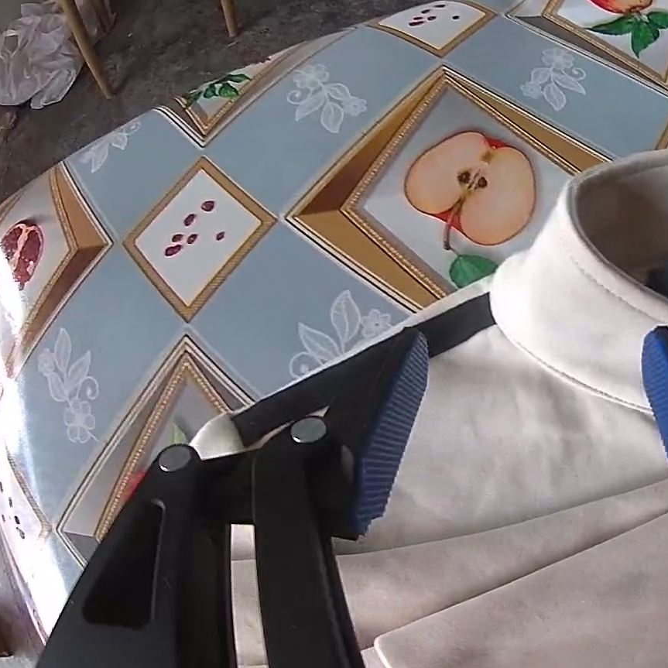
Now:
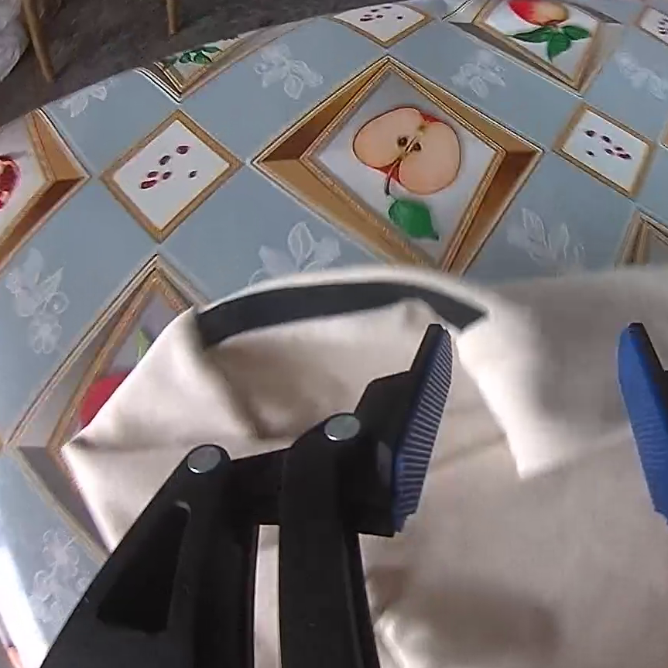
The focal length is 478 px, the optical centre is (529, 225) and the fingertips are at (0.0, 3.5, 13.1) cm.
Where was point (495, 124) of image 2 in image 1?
[575, 144]
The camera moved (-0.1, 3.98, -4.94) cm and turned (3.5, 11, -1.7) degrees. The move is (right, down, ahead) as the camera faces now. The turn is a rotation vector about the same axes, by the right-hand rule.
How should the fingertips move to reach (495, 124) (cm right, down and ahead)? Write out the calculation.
In image 1: (575, 144)
Lens distortion: small
With the camera's turn undone = (575, 144) rotated by (-3.5, -11, 1.7) degrees = (485, 174)
Disparity in y = 174 - 124 = 50 px
Pixels from centre = 174 - 225 = -51 px
Depth = (focal length * move down - pixels from centre * move ahead) / disparity = (478 * 3.98 - (-51) * (-4.94)) / 50 = (1902.44 - 251.94) / 50 = 1650.5 / 50 = 33.0 cm
Right of the camera = (x - centre x) * depth / focal length = (495 - 529) * 33.0 / 478 = -2.3 cm
Down from the camera = (y - centre y) * depth / focal length = (124 - 225) * 33.0 / 478 = -7.0 cm
From the fingertips = (right, down, depth) - fingertips = (-2.3, -7.0, 33.0) - (0.0, 3.5, 13.1) = (-2.3, -10.5, 19.9) cm
Is that point where the fingertips would close? no
